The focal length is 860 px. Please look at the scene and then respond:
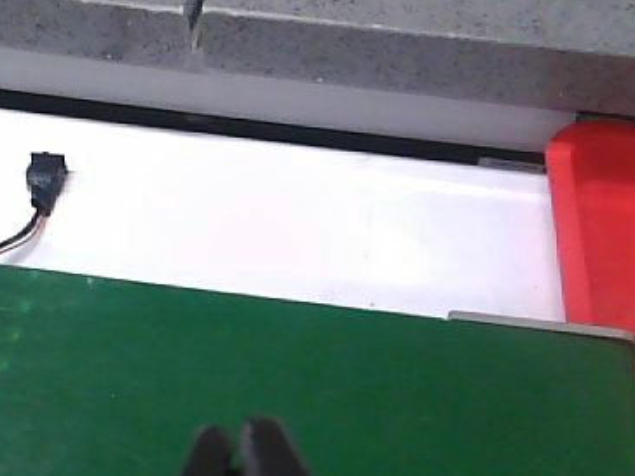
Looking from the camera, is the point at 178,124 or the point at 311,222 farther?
the point at 178,124

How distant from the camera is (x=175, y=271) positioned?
1.523ft

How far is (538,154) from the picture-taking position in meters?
0.54

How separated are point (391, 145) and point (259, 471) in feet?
1.50

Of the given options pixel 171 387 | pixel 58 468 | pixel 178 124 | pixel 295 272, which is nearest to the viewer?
pixel 58 468

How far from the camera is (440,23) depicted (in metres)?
0.47

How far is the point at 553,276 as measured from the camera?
1.586 feet

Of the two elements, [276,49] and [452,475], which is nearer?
[452,475]

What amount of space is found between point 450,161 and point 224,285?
6.69 inches

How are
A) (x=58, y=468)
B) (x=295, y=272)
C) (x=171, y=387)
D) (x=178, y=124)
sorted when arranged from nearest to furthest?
(x=58, y=468), (x=171, y=387), (x=295, y=272), (x=178, y=124)

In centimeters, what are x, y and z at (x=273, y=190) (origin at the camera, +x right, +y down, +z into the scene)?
(-2.7, -2.8, 51.2)

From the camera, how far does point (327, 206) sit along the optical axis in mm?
506

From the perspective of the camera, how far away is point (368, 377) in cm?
34.9

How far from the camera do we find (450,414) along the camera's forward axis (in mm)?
341

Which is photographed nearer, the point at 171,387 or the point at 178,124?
the point at 171,387

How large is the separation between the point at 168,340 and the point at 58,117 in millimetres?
247

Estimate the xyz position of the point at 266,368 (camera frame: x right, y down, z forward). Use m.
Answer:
(-0.021, 0.053, 0.347)

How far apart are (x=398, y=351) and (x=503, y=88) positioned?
0.19m

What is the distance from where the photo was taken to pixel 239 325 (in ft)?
1.18

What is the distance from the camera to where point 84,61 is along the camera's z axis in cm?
51.4

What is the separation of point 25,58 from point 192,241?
16.1 cm

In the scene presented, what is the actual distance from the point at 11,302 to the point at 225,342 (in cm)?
9.5

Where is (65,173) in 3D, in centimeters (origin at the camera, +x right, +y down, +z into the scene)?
(-15.1, -3.9, 50.6)
